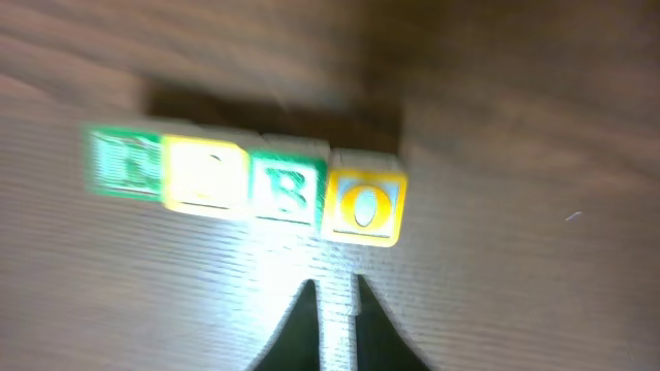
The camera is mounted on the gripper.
[request] How much more must the gripper move forward for its fingers to be level with the yellow block at 204,163 (cm)? Tell me briefly.
[reply] 4.7 centimeters.
[request] For a straight-on approach to the yellow block at 204,163, what lateral and vertical repositioning does the gripper need first (cm)? Answer in a sentence.
[reply] Adjust 4.7 centimeters to the left and 2.5 centimeters up.
